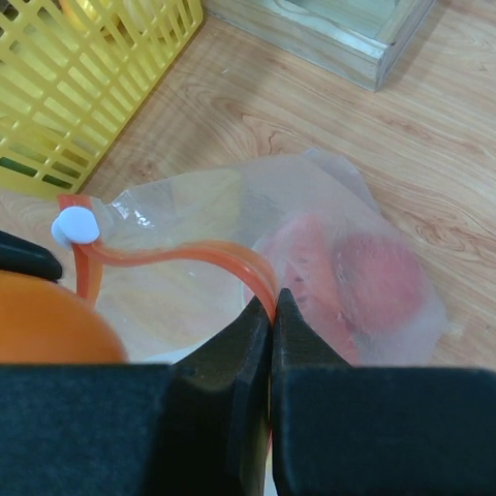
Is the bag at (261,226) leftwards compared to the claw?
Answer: Yes
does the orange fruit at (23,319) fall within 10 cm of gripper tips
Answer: Yes
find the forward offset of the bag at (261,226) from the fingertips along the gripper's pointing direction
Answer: Something like 18 cm.
